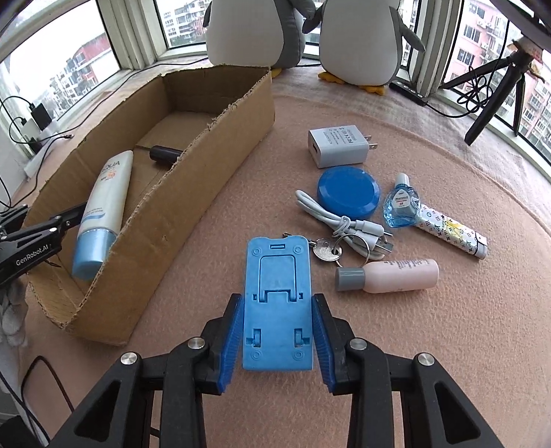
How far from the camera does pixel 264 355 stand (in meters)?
0.10

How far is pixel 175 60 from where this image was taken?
450mm

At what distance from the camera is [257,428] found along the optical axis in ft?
0.32

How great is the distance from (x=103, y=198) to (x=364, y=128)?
0.875ft

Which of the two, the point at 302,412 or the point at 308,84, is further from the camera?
the point at 308,84

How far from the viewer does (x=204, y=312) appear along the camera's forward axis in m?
0.14

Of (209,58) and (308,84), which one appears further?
(209,58)

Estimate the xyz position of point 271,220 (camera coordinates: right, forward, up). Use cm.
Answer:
(-0.3, 17.1, 0.2)

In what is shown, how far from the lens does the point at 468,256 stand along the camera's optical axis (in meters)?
0.14

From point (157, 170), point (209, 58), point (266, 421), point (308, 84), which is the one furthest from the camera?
point (209, 58)

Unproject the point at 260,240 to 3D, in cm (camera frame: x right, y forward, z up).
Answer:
(-0.9, 13.6, -1.0)

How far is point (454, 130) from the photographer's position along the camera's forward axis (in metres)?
0.24

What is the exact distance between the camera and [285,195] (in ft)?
0.60

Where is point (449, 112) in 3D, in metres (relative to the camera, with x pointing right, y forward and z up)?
(0.280, 0.260, 0.189)

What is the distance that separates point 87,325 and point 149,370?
62 millimetres

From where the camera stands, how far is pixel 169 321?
0.444 feet

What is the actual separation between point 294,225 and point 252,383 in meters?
0.11

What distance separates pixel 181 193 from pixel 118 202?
7.9 centimetres

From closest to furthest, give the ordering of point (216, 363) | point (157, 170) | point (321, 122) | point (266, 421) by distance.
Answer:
point (216, 363), point (266, 421), point (157, 170), point (321, 122)

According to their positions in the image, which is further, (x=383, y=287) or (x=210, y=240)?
(x=210, y=240)

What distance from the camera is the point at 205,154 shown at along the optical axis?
0.454ft

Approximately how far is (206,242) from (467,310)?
0.21 metres

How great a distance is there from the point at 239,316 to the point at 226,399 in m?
0.07
